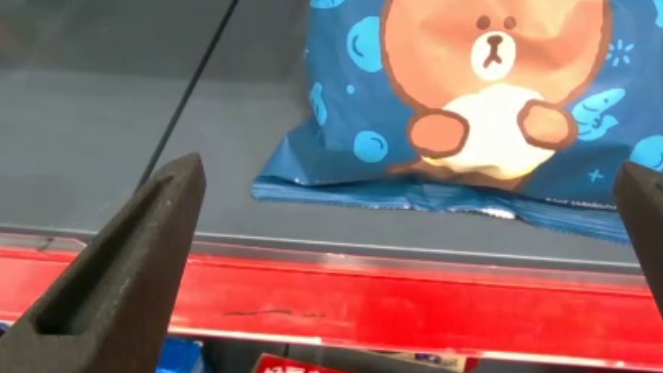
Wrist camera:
**Range to the blue bear-print snack bag at (509,43)?**
~0.170 m

**Range to the spot at pixel (619,69)?**
~0.172 m

**Range to the spot at pixel (169,7)?**
~0.357 m

**Range to the spot at pixel (148,73)?**
~0.314 m

**Range to the spot at pixel (73,191)?**
~0.260 m

**Range to the spot at pixel (202,299)?**
~0.231 m

**How far does the spot at pixel (386,82) lie from the point of view of this shot?**
~0.184 m

**Estimate depth: the spot at pixel (655,184).**
~0.102 m

